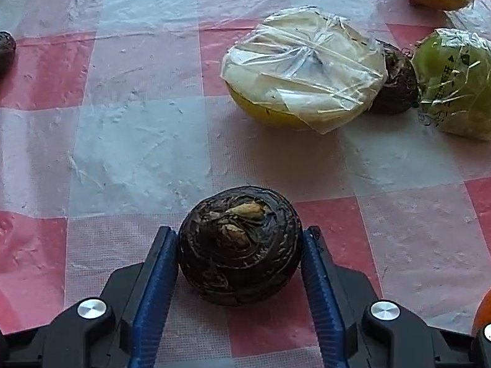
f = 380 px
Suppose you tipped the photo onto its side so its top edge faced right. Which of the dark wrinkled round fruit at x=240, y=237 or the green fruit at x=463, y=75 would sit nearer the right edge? the green fruit
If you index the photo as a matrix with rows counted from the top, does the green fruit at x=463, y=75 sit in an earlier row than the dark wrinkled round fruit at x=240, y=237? yes
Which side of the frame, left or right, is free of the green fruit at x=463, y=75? left
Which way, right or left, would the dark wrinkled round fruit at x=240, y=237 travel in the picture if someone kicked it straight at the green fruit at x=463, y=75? right
